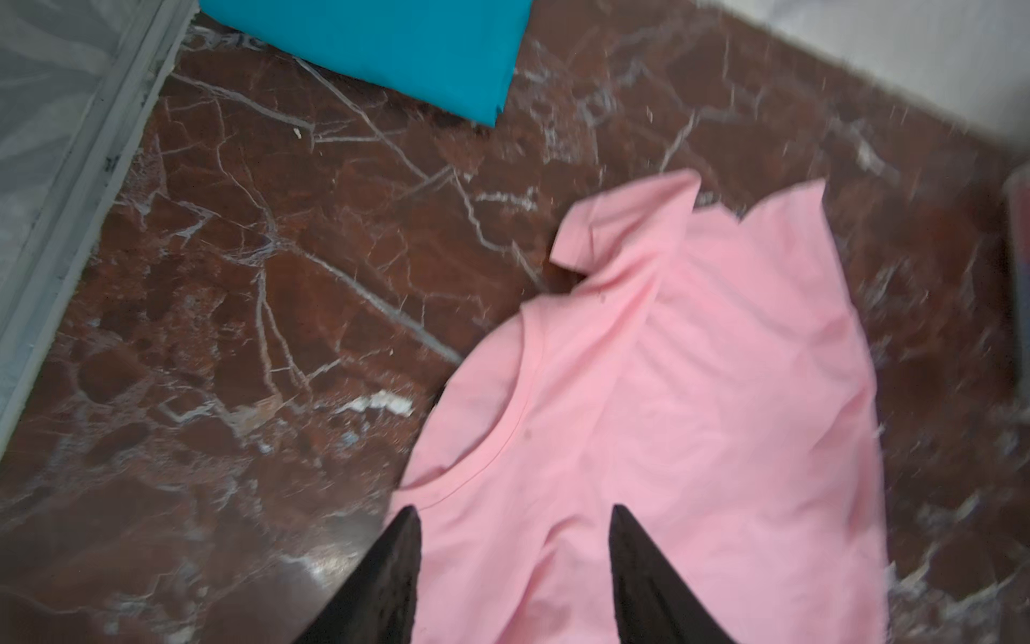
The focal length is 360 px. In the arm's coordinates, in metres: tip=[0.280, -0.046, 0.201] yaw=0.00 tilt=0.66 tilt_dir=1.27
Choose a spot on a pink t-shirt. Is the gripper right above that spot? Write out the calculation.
Pink t-shirt: at (674, 392)
Going straight down, the gripper lands at: (454, 432)
Error right in the picture ≈ 0.199 m
Error up in the picture ≈ 0.026 m
Picture right, in the arm's axes = (cos(yaw), sin(yaw)) = (cos(0.00), sin(0.00)) = (1.000, 0.000)
Picture up, in the arm's axes = (-sin(yaw), cos(yaw)) = (0.000, 1.000)
Move = error right * picture right + error up * picture up = 0.199 * (1.000, 0.000) + 0.026 * (0.000, 1.000) = (0.199, 0.026) m
Goal = tip + move = (0.280, -0.046) + (0.199, 0.026) = (0.479, -0.020) m
Distance to move = sqrt(0.199^2 + 0.026^2) = 0.201 m
Lined up (within 0.02 m)? 0.201 >= 0.02, so no
